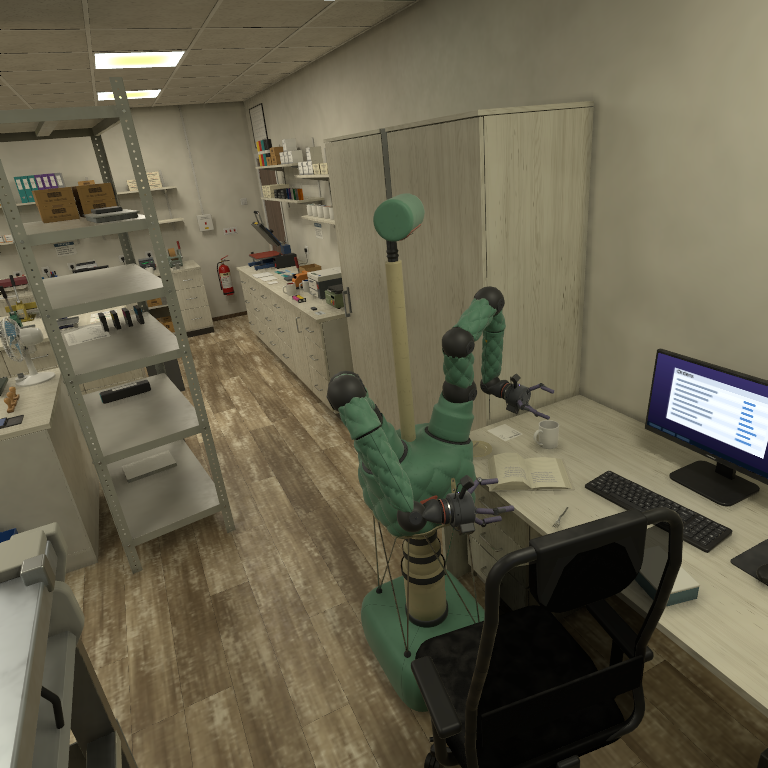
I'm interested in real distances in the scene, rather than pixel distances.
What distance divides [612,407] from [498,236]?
962 millimetres

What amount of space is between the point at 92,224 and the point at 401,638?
7.155ft

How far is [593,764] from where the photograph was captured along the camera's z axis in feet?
5.855

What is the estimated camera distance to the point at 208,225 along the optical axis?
275.09 inches

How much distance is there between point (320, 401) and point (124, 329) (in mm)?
1877

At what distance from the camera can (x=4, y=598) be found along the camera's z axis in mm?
1091

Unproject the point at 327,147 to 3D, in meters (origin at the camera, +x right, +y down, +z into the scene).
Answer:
(-0.343, -1.438, 3.286)

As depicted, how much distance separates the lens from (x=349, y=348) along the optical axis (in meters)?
4.074

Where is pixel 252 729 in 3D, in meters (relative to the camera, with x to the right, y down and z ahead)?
(-0.488, 1.283, 2.008)

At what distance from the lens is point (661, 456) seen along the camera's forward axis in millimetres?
2066

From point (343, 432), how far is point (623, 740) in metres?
2.657

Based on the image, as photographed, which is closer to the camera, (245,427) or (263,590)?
(263,590)

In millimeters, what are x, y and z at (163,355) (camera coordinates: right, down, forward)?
(-1074, -139, 2632)

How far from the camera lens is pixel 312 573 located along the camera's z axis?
273.4 cm

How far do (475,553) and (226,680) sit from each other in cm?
118.1

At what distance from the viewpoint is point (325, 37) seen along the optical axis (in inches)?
145.19

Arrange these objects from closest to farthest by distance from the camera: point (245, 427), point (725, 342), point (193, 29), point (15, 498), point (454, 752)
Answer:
point (454, 752) < point (725, 342) < point (15, 498) < point (193, 29) < point (245, 427)

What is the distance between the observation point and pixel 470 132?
79.22 inches

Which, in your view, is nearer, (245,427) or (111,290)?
(111,290)

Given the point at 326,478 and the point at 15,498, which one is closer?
the point at 15,498

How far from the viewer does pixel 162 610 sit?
8.531 ft

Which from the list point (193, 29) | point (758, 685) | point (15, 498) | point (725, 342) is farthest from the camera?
point (193, 29)

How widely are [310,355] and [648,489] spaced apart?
2896 mm
